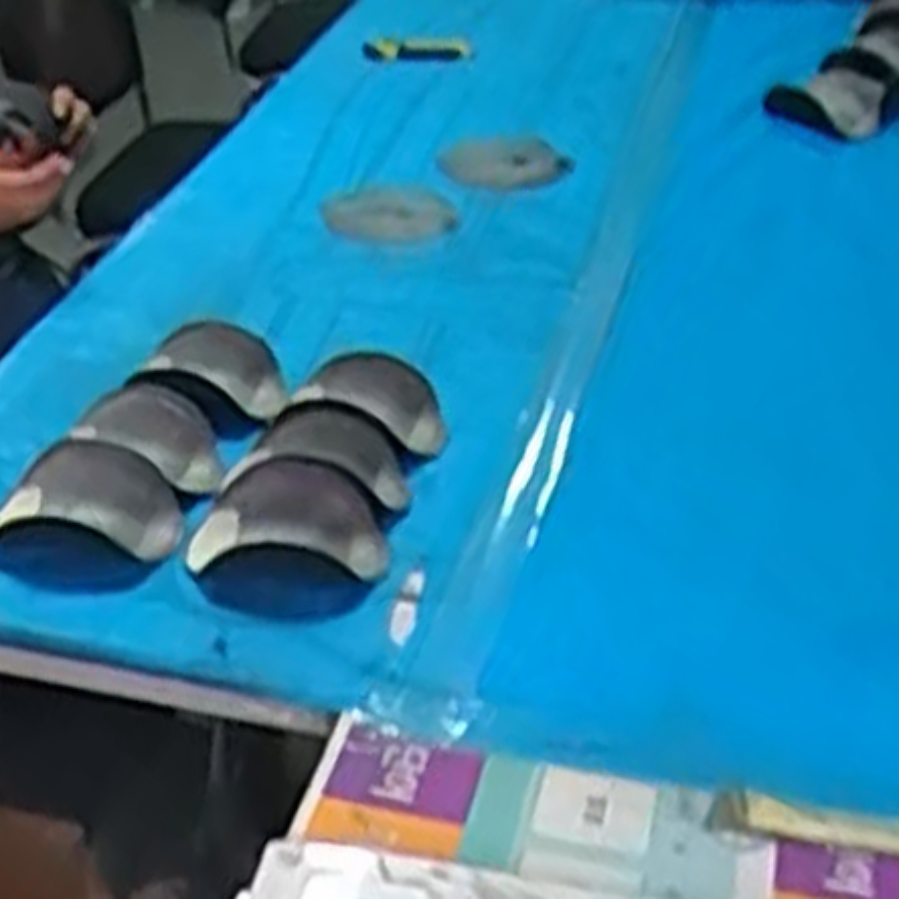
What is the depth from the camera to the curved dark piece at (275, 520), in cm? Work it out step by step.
Opposite edges: (187, 544), (389, 554)
True size across the line of sight ~ 14.4 cm
Apparent size = sqrt((389 - 187)**2 + (554 - 544)**2) = 202 px
Focal length ~ 1610 px
Distance = focal length * true size / apparent size = 1610 * 14.4 / 202 = 114.8 cm
